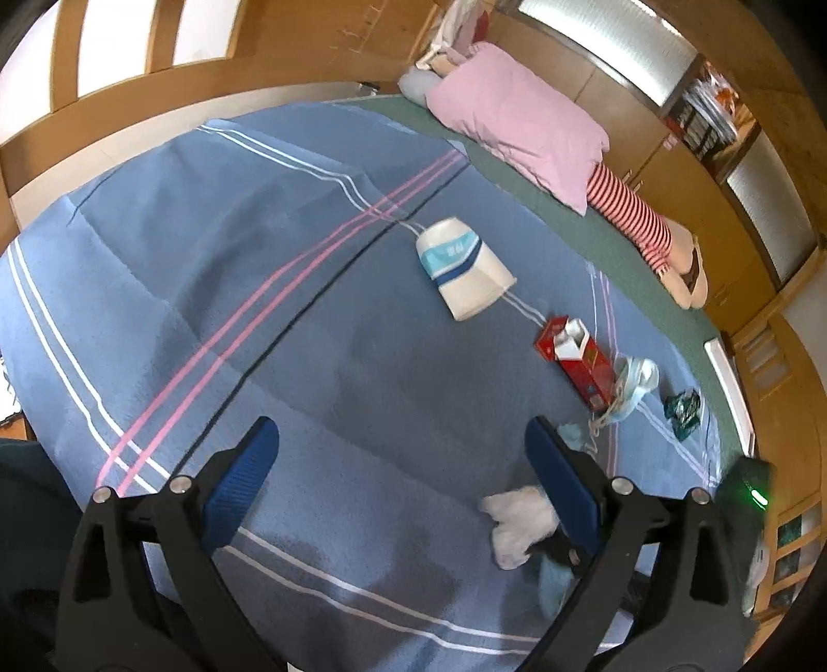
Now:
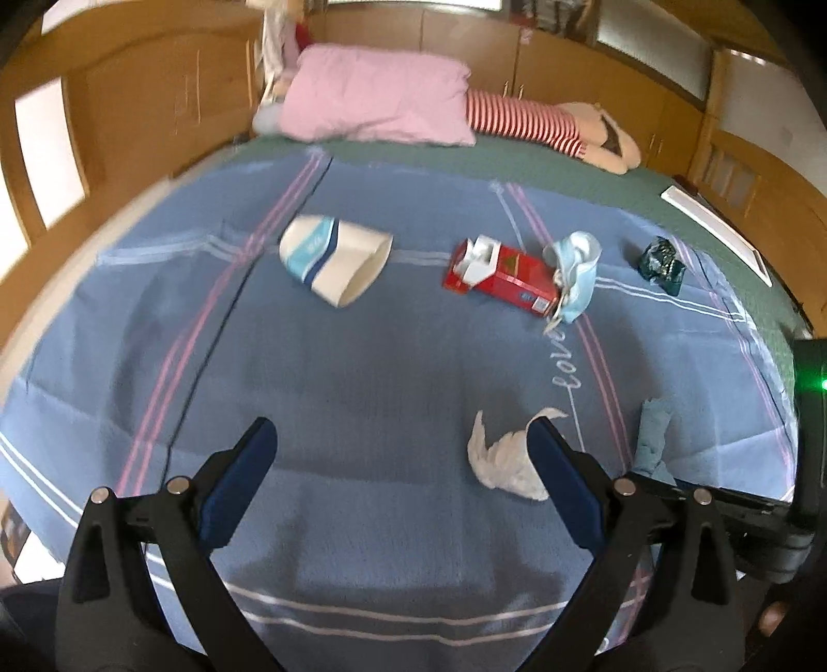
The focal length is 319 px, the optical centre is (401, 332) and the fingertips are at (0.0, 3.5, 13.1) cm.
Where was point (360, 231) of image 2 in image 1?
[496, 262]
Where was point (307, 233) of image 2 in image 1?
[453, 236]
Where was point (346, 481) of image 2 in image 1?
[417, 484]
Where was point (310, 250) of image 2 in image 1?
[450, 252]
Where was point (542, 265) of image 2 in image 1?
[609, 369]
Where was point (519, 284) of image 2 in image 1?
[592, 378]
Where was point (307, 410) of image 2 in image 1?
[401, 405]
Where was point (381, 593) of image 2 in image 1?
[405, 587]
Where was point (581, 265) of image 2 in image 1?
[637, 387]
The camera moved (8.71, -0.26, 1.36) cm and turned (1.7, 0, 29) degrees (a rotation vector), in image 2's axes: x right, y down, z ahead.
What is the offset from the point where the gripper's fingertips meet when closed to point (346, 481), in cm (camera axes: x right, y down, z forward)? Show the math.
Match in image 1: (417, 484)
Lens distortion: too large to triangulate
Estimated depth ≈ 16.7 cm
Right of the camera ≈ -3.2 cm
Down from the camera ≈ 8.5 cm
Offset = (right, down, depth) − fingertips = (-3.2, 8.5, 16.7) − (0.0, 3.5, 13.1) = (-3.2, 5.0, 3.6) cm
If I closed now, would that point be between the fingertips? no
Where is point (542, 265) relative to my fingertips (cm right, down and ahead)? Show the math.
Match in image 1: (609, 369)
Lens distortion: too large to triangulate
Estimated depth ≈ 27.1 cm
Right of the camera ≈ 13.1 cm
Down from the camera ≈ -6.2 cm
Offset = (right, down, depth) − fingertips = (13.1, -6.2, 27.1) − (0.0, 3.5, 13.1) = (13.1, -9.7, 14.0) cm
If I closed now, would that point be between the fingertips? no
